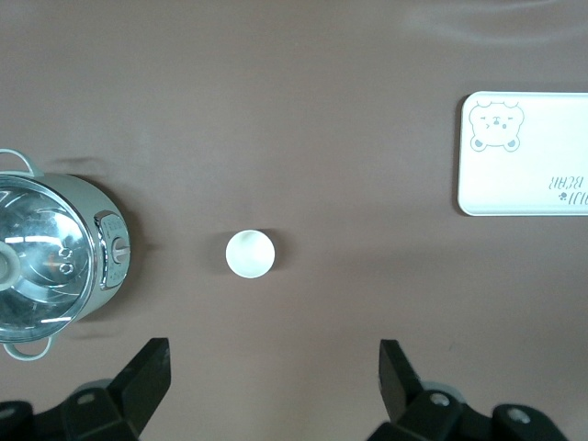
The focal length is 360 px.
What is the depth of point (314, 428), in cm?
69.2
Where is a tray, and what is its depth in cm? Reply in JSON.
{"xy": [529, 152], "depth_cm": 64.9}
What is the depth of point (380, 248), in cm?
65.9
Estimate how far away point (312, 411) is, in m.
0.688
